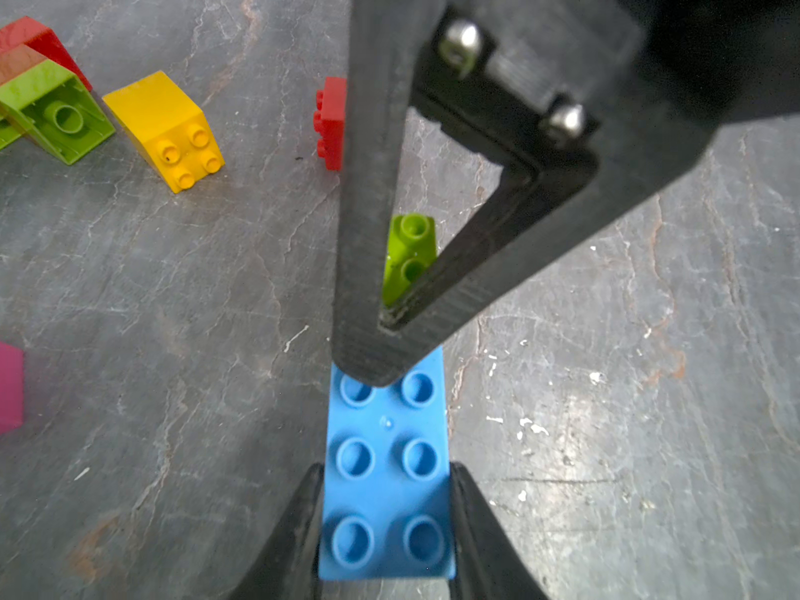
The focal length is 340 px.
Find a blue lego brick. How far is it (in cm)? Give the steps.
Pixel: (386, 431)
Edges: (325, 464), (449, 463)
Size in pixels = sqrt((449 - 325)**2 + (464 - 463)**2) = 124 px
Real size ~ 3.1 cm
Depth = focal length * real size / size in pixels = 340 * 3.1 / 124 = 8.5 cm
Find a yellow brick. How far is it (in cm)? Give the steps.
Pixel: (164, 129)
Edges: (138, 149), (199, 107)
Size in pixels = sqrt((199 - 138)**2 + (149 - 107)**2) = 74 px
Real size ~ 3.4 cm
Depth = focal length * real size / size in pixels = 340 * 3.4 / 74 = 15.6 cm
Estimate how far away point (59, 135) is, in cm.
17.7
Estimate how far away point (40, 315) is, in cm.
15.2
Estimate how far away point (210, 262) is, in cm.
16.9
